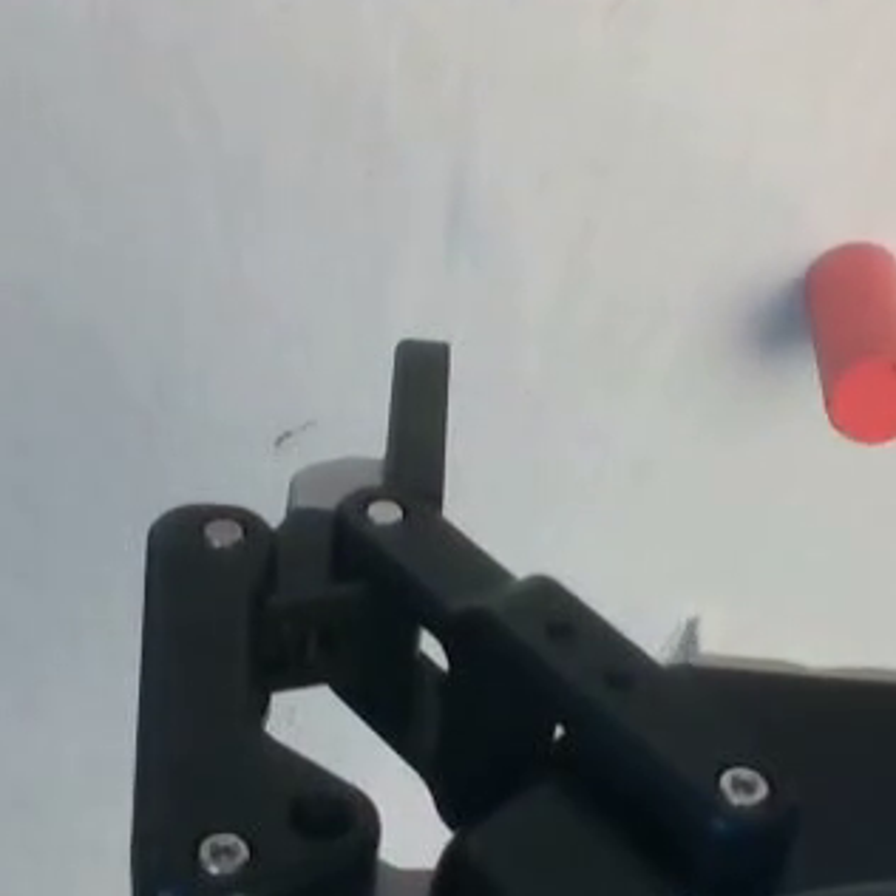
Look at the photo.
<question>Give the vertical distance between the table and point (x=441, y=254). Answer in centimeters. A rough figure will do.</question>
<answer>It's 0 cm up.</answer>
